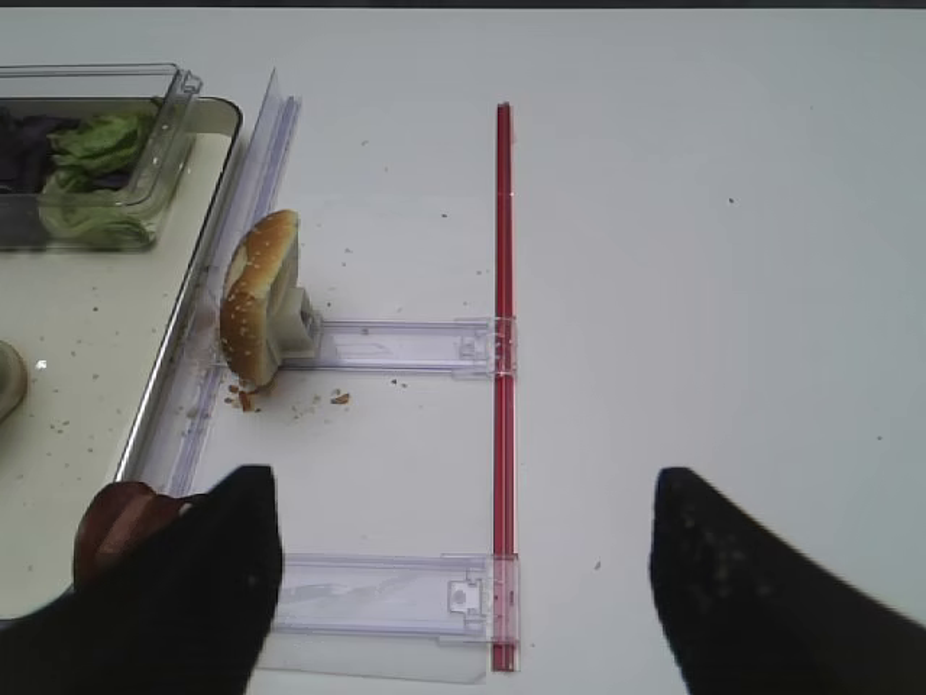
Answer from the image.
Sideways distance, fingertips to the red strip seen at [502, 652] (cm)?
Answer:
1.7cm right.
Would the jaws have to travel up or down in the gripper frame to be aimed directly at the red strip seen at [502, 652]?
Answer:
Down.
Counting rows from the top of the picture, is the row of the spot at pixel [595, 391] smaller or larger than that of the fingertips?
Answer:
Smaller.
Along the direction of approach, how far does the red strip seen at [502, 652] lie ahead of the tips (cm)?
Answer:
About 13.9cm.
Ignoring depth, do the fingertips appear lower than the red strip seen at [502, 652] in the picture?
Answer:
No.
